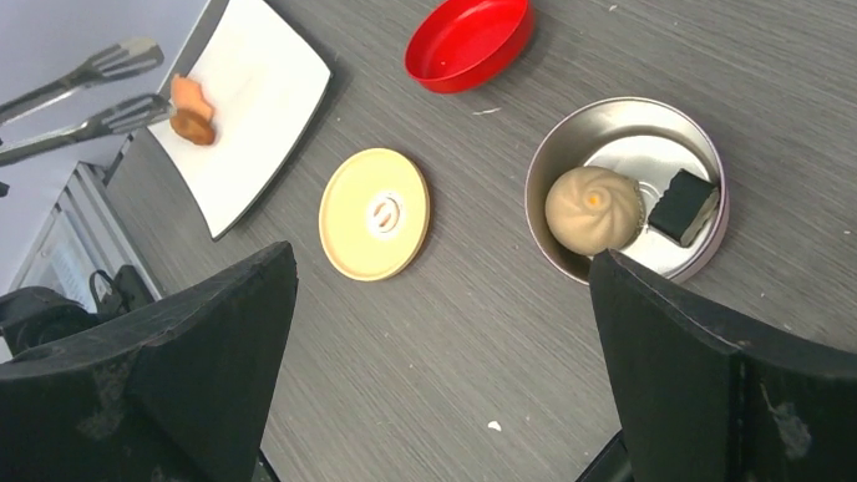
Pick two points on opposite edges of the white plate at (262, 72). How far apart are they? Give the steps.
True size ~ 21.1 cm
Edges: (190, 190), (288, 25)
Size in pixels = sqrt((288 - 190)**2 + (190 - 25)**2) = 192 px
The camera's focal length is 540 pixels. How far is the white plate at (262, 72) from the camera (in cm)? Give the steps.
Distance = focal length * true size / size in pixels = 540 * 21.1 / 192 = 59.3 cm
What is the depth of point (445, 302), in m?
0.43
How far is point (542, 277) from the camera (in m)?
0.40
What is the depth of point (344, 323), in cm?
47.8
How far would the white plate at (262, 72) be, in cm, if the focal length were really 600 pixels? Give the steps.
Distance = focal length * true size / size in pixels = 600 * 21.1 / 192 = 65.9 cm
